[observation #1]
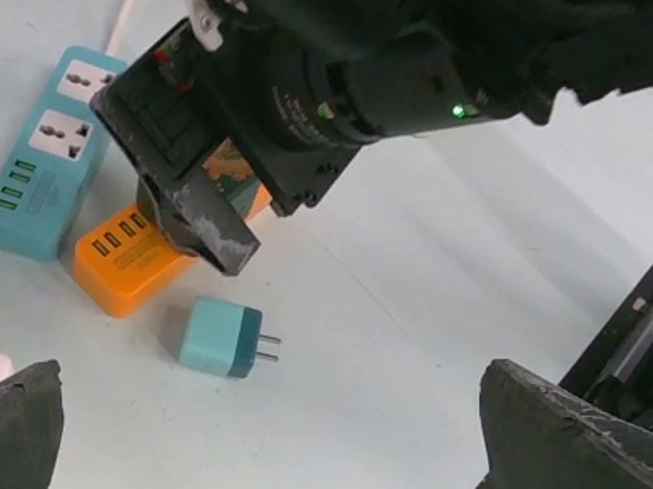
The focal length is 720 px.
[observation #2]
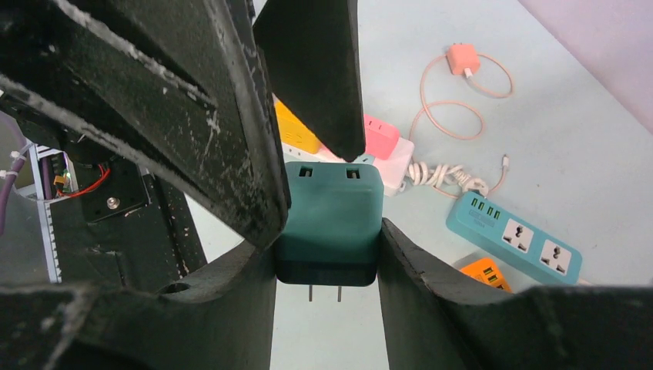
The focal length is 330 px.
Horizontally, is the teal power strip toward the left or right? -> Right
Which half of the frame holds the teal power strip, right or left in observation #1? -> Left
